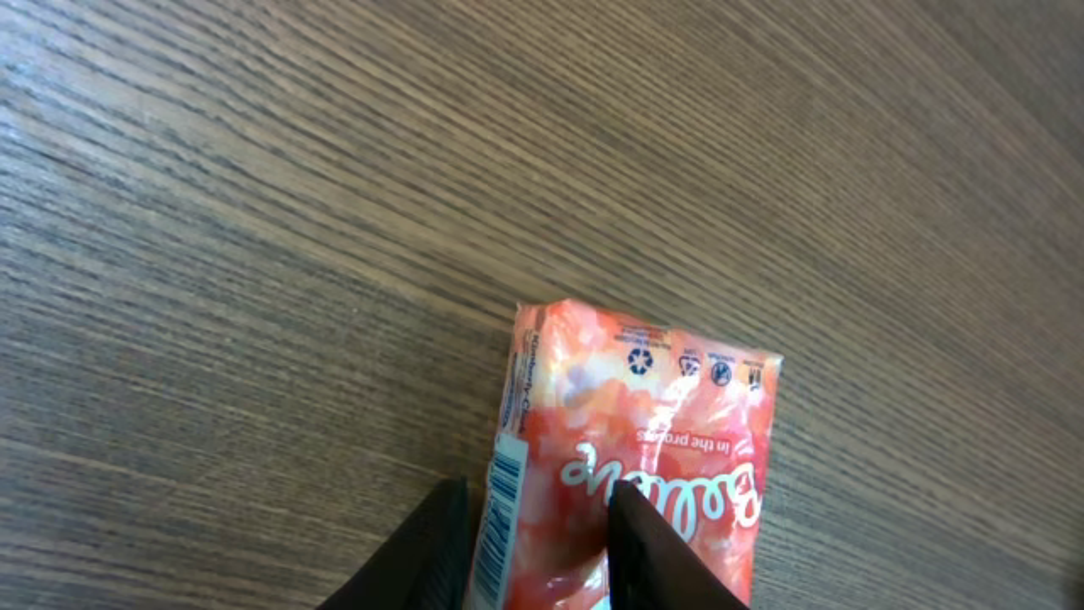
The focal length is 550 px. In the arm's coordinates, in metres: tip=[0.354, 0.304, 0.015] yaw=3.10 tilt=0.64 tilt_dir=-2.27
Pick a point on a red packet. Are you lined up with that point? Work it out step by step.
Red packet: pixel (641, 400)
Going straight down, the gripper lands at: (535, 505)
Offset right in the picture ≈ 0.018 m
Offset up in the picture ≈ 0.018 m
Picture right, in the arm's axes = (cos(yaw), sin(yaw)) = (cos(3.10), sin(3.10)) = (-0.999, 0.042)
Picture up, in the arm's axes = (-sin(yaw), cos(yaw)) = (-0.042, -0.999)
Move = offset right × picture right + offset up × picture up = 0.018 × (-0.999, 0.042) + 0.018 × (-0.042, -0.999) = (-0.019, -0.017) m
New position = tip + move = (0.354, 0.304) + (-0.019, -0.017) = (0.335, 0.287) m
Length of the move = √((-0.019)² + (-0.017)²) = 0.025 m
Lined up (within 0.02 m)? 0.025 ≥ 0.02, so no
